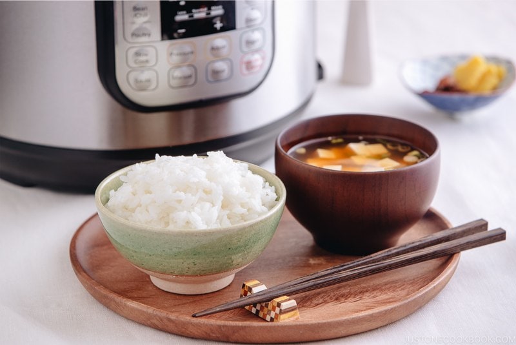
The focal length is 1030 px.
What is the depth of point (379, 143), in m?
0.738
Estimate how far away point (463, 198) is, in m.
0.818
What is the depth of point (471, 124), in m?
0.969
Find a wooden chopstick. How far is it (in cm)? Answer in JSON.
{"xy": [378, 263], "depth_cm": 65.0}
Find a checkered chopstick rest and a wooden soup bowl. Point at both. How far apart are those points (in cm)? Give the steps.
Checkered chopstick rest: pixel (271, 307), depth ≈ 60.9 cm
Wooden soup bowl: pixel (357, 193), depth ≈ 65.6 cm
Gap in the image plane ≈ 8.7 cm
Depth gap = 65.6 - 60.9 = 4.7 cm
Straight-line distance = √(gap in the image plane² + depth gap²) = √(8.7² + 4.7²) = 9.9 cm
